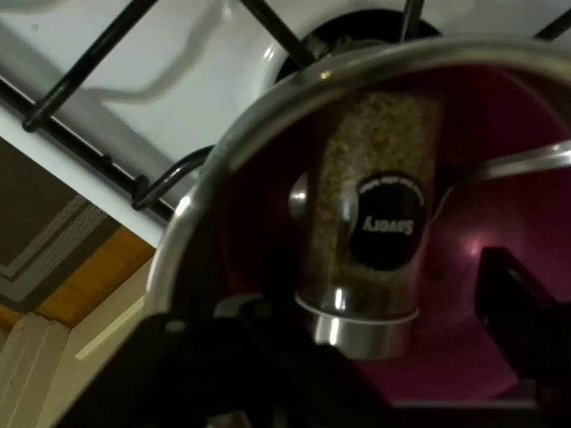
Q: Tell me the distance from the camera to pixel (x=97, y=83). Answer in a sentence.
A: I'd say 276 mm.
Q: Is pixel (x=78, y=296) more than 2400 mm from where the picture was taken? Answer yes or no.
A: no
Q: Quick one: depth of pixel (x=346, y=137)? Tell me briefly.
A: Roughly 174 mm from the viewpoint.
Q: How far away does pixel (x=535, y=14) sit from the point where this was shot? Tell me briefly.
A: 258 mm from the camera.
Q: Pixel (x=426, y=198): less than 90 mm from camera? Answer yes or no.
A: no
Q: pixel (x=491, y=26) vs pixel (x=499, y=43), which is further away
Answer in a sentence.
A: Pixel (x=491, y=26) is further.
